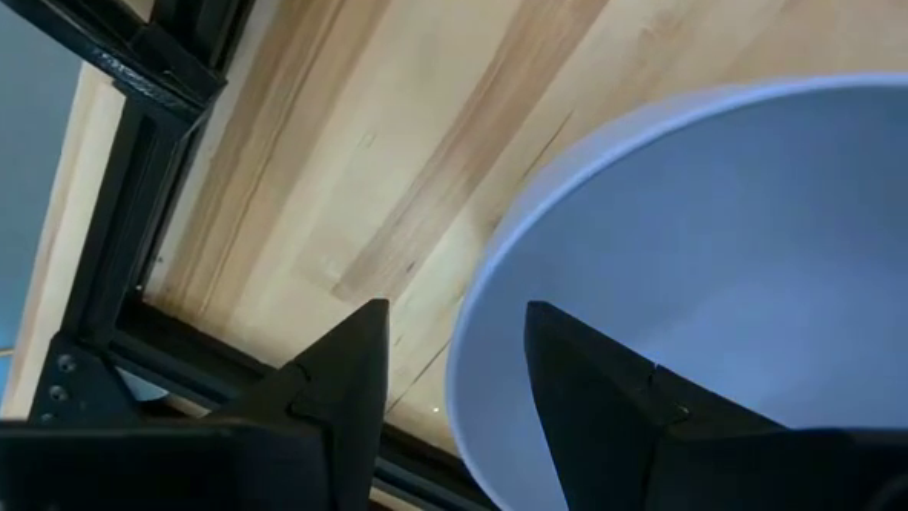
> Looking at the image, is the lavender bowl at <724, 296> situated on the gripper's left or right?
Right!
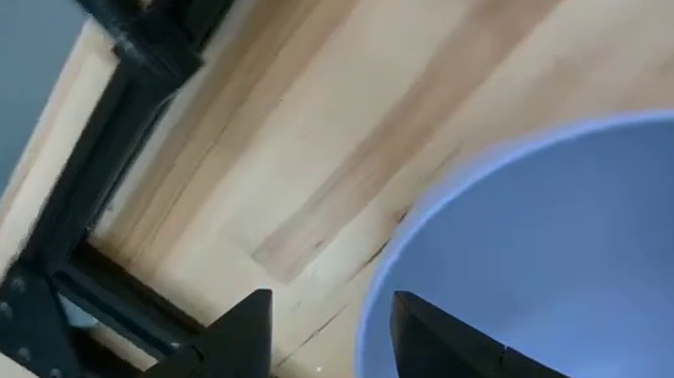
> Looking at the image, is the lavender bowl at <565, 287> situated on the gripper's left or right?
Right!
